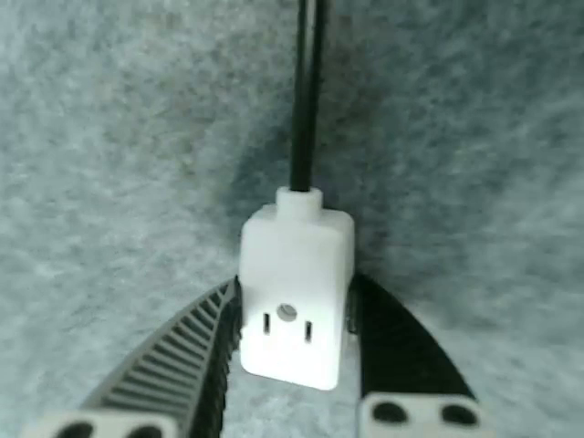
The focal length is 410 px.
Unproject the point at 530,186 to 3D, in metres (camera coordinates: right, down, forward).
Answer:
(0.064, -0.009, 0.110)

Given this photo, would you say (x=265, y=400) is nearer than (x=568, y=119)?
No

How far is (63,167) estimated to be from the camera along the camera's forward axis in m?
0.165

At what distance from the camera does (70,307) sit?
0.191 meters

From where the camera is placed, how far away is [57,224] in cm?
17.6

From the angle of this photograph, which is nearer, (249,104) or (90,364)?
(249,104)

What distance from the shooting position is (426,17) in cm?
10.6

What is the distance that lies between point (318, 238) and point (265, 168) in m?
0.035

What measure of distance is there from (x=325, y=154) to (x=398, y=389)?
0.235 ft

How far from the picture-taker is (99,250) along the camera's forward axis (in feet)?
0.566

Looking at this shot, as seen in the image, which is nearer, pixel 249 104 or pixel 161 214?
pixel 249 104

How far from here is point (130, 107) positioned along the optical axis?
0.144 meters

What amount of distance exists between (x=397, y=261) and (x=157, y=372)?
0.078 m

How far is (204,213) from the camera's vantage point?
0.485ft

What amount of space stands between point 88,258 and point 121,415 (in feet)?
0.383

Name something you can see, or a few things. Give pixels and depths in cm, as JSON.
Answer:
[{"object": "white outlet socket", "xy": [297, 292], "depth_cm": 11.6}]

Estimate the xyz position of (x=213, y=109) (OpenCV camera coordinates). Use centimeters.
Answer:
(-2.5, -3.6, 13.3)

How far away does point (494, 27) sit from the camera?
0.102m
